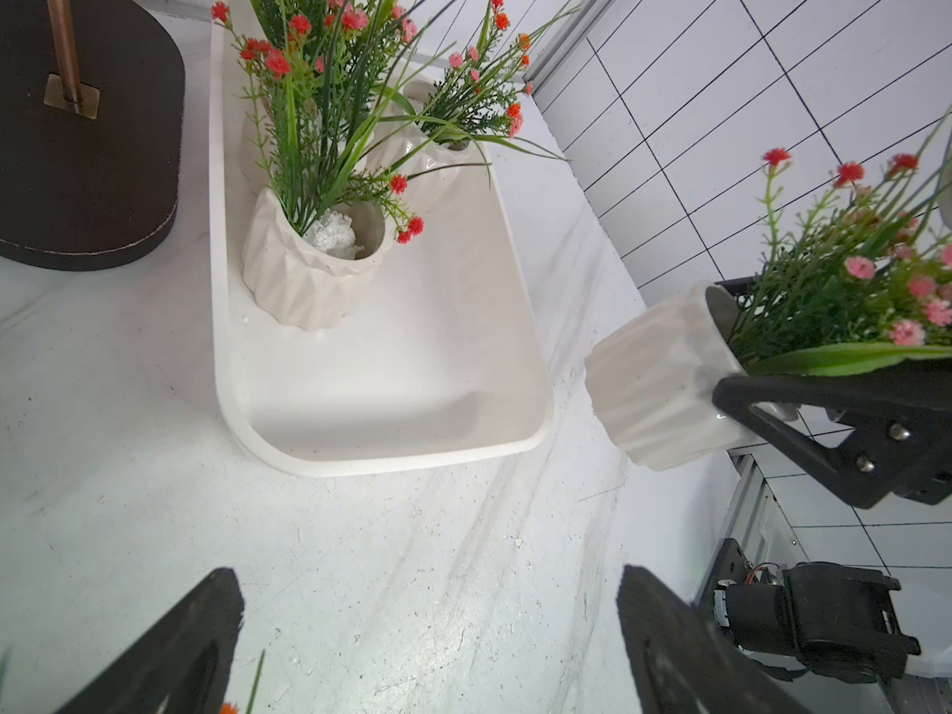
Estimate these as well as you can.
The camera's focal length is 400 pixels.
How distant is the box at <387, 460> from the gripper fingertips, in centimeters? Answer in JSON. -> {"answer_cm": 13.3}
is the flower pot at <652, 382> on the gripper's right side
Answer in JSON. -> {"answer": true}
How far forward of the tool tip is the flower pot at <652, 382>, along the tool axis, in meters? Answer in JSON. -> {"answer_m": 0.137}
